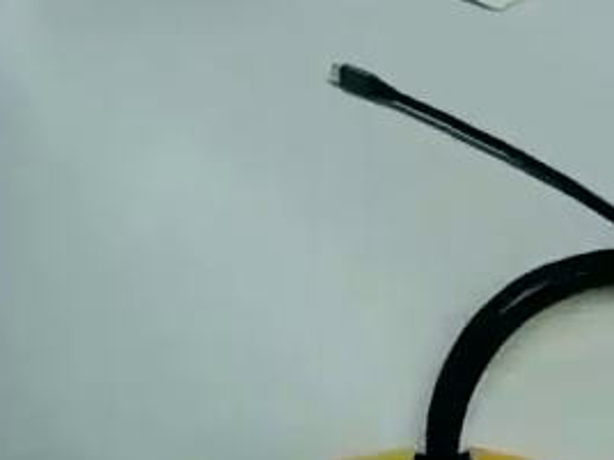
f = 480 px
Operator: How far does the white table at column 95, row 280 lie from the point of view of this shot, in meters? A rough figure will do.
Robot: 0.17 m
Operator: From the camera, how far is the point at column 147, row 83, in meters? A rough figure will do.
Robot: 0.25 m
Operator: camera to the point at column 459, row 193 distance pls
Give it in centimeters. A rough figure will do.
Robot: 18 cm
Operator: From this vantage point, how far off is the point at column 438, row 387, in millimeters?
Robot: 130 mm
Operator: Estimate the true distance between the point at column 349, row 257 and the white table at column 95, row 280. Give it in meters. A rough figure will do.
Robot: 0.10 m
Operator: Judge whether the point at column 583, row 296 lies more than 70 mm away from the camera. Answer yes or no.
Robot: Yes
